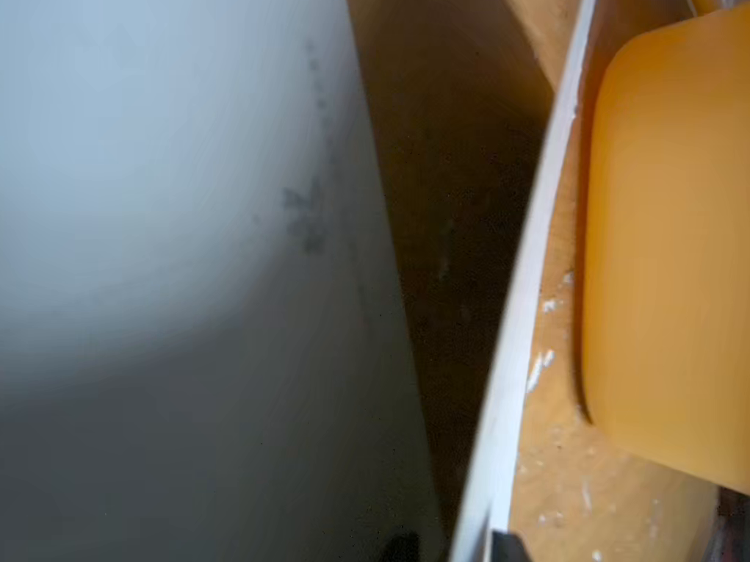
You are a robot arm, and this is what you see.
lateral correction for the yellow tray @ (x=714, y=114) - Right
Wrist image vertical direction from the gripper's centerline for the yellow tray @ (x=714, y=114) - Up
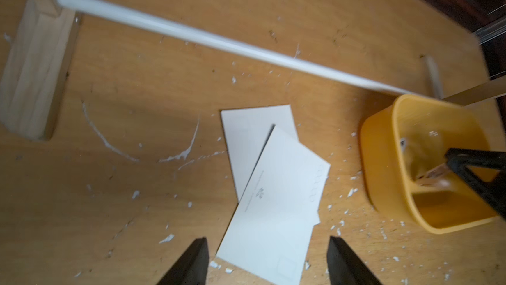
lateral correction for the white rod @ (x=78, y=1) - Left
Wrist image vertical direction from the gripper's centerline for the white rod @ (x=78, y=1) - Up
